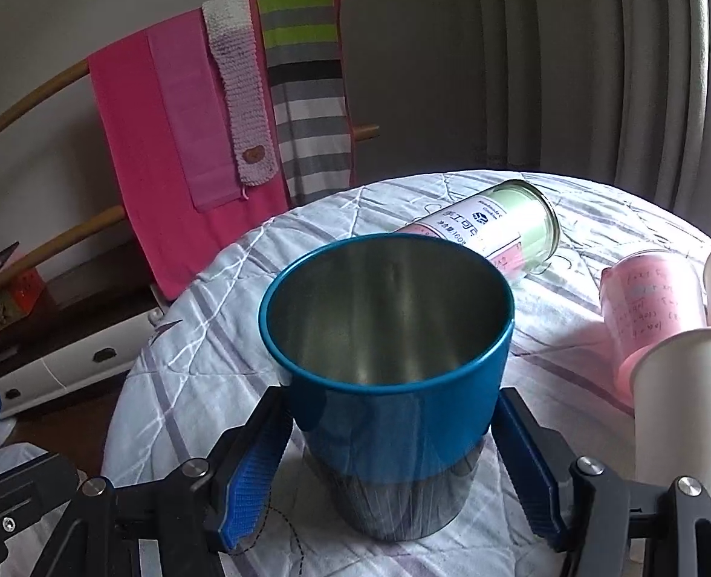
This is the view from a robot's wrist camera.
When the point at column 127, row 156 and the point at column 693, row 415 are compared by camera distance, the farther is the point at column 127, row 156.
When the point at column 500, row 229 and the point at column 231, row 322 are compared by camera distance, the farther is the point at column 231, row 322.
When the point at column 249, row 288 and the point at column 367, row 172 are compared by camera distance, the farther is the point at column 367, row 172.
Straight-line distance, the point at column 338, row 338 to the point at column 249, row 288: 19 centimetres.
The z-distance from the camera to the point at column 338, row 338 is 12 centimetres.
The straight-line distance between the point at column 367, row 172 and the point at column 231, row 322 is 116 centimetres.
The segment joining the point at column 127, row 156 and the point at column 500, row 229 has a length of 99 centimetres.
